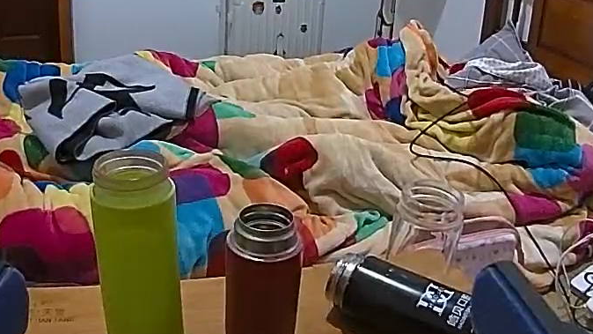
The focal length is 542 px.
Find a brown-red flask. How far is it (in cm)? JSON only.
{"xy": [265, 281], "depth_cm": 40.2}
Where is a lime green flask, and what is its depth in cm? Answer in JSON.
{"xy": [138, 260], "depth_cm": 36.9}
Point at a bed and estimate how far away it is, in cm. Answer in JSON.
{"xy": [253, 141], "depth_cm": 98.9}
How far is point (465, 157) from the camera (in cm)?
98.6
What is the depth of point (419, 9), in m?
2.400
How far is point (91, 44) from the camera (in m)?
2.351
